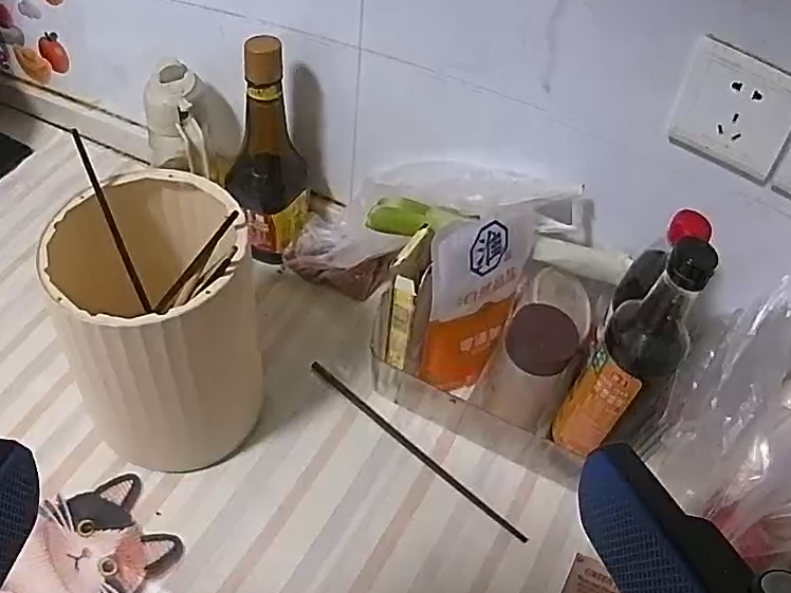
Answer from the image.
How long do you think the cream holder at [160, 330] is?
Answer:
24.0 centimetres
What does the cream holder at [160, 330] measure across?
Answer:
13.6 centimetres
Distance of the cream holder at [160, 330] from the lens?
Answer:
38.5 centimetres
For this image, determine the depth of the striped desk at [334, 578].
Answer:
46.0 centimetres
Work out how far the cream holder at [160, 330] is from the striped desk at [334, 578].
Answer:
24.1 centimetres
